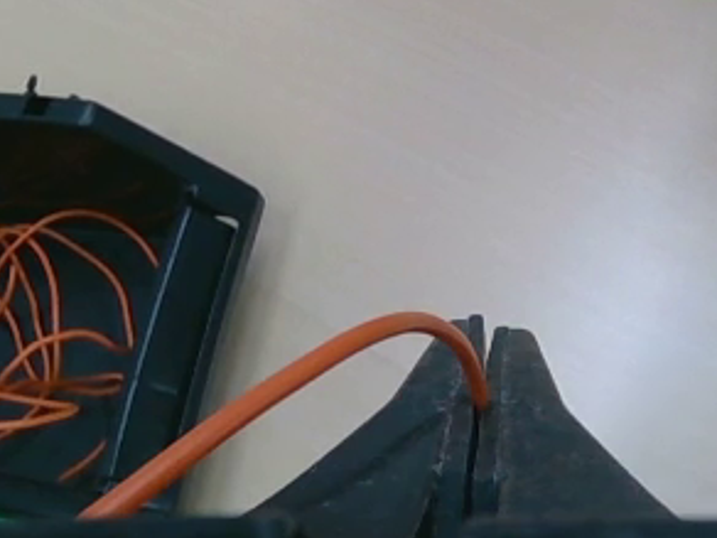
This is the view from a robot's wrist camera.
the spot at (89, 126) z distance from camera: 0.30m
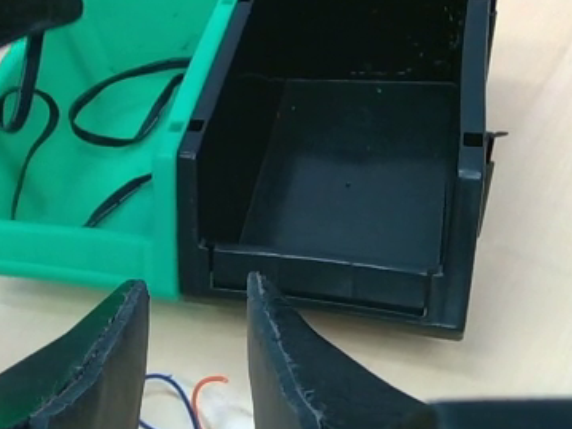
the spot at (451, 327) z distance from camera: 0.25m
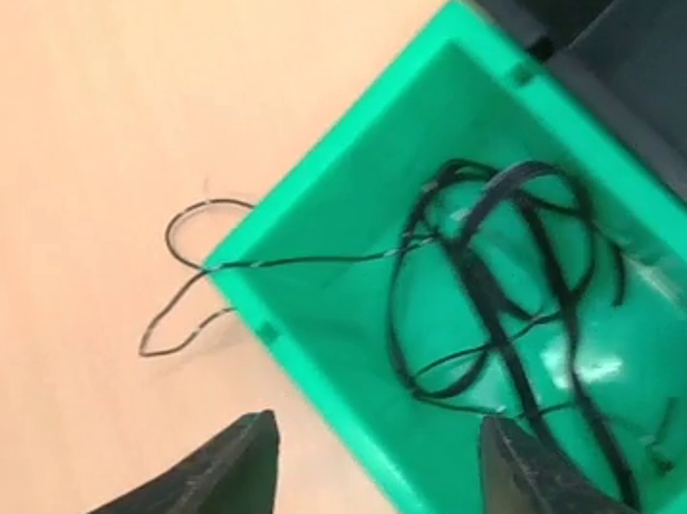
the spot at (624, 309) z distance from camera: 0.27m
